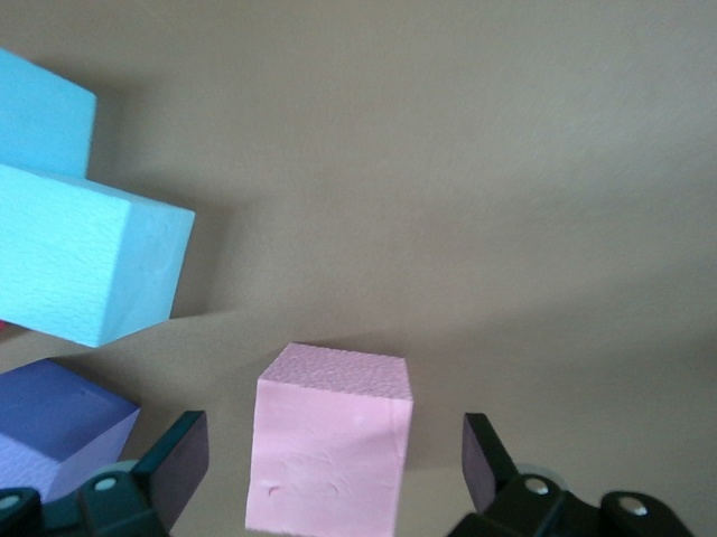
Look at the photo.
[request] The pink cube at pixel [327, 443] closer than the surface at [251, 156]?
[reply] Yes
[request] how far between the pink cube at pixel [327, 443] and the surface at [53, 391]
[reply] That's roughly 0.147 meters.
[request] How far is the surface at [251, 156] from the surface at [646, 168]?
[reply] That's roughly 0.197 meters.
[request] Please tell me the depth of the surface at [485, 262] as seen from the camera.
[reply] Close to 0.220 meters.
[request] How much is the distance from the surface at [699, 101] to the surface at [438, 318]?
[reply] About 0.164 meters, straight-line.
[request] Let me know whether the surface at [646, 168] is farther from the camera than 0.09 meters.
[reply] Yes
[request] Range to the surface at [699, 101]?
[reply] The camera is 0.209 meters from the surface at [699, 101].
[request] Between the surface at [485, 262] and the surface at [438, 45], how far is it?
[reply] Just about 0.110 meters.
